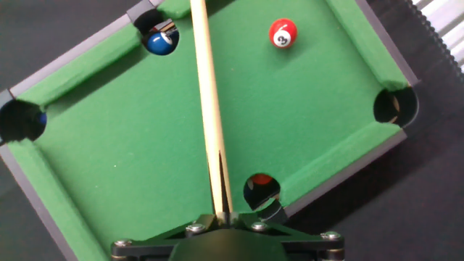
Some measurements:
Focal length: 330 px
**Question:** Using the usual image convention with the origin at the top-left corner, which has a smaller row index: the wooden cue stick at [206, 78] or the pool ball at [283, 30]? Return JSON.
**Answer:** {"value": "the pool ball"}

**Question:** If a crop mistakenly cut the blue ball at [160, 46] out of the photo, which half was removed, left or right? Return JSON.
**Answer:** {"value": "left"}

**Question:** Suppose I mirror this picture across its vertical axis. Would the blue ball at [160, 46] then appear on the right or left? Return JSON.
**Answer:** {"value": "right"}

**Question:** If you read the image row by row starting at the top edge, which of the pool ball at [283, 30] or the wooden cue stick at [206, 78] comes up first? Return JSON.
**Answer:** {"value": "the pool ball"}

**Question:** Does nudging the pool ball at [283, 30] toward the left edge of the picture mean closing in on the wooden cue stick at [206, 78] sideways? Return JSON.
**Answer:** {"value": "yes"}

**Question:** To correct an aim that landed on the pool ball at [283, 30] when the wooden cue stick at [206, 78] was the target, which way in the image should it move, left or right? Return JSON.
**Answer:** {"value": "left"}

